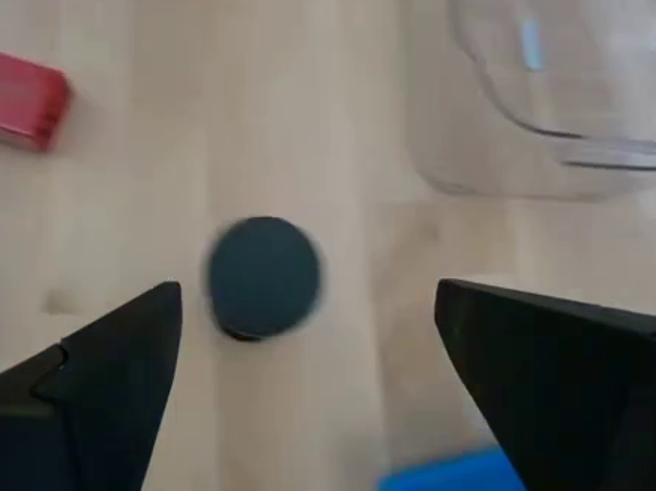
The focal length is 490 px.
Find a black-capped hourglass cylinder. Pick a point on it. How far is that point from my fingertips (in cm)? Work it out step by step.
Where the fingertips would meet: pixel (317, 305), depth: about 10.9 cm
Black-capped hourglass cylinder: pixel (264, 277), depth: about 18.4 cm
Ahead = object depth - fingertip depth = 18.4 - 10.9 = 7.5 cm
Right of the fingertips: about -1.3 cm
Down from the fingertips: about 0.2 cm
Straight-line distance = sqrt(ahead^2 + right^2 + down^2) = sqrt(7.5^2 + (-1.3)^2 + 0.2^2) = 7.6 cm
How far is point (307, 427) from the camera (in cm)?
26.4
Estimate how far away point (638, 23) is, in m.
0.350
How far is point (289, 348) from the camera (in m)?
0.274
